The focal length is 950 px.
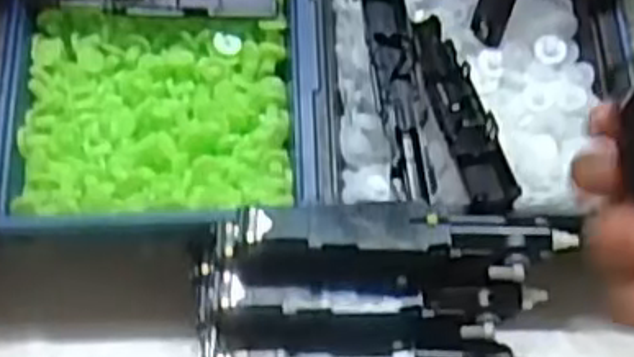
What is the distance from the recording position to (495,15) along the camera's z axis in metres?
0.47

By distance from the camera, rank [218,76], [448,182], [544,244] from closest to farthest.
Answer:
[544,244], [448,182], [218,76]

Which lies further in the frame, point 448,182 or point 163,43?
point 163,43

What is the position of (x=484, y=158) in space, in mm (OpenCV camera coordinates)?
(75, -9, 424)

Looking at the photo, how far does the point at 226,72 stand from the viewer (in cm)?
46.9

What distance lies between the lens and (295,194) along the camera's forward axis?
421 mm

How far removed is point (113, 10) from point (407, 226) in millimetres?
209

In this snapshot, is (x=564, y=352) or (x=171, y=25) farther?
(x=171, y=25)

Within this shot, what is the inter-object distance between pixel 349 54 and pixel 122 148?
118 mm

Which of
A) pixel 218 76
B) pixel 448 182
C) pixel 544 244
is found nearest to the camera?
pixel 544 244

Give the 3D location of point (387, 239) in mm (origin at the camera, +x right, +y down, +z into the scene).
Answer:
(26, 23, 355)

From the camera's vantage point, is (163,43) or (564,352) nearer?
(564,352)

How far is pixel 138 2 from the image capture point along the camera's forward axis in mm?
473

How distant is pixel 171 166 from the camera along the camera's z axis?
1.446 feet

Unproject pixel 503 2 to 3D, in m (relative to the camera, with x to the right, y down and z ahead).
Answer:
(0.092, -0.086, 0.469)

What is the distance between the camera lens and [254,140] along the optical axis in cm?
44.8

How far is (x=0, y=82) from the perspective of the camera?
1.464 ft

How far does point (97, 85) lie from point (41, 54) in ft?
0.10

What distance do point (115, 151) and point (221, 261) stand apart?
0.10 metres

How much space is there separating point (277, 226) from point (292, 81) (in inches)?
4.51

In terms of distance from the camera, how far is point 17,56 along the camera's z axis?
0.46 meters

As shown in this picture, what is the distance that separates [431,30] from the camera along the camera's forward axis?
481mm

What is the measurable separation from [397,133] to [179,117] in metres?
0.10
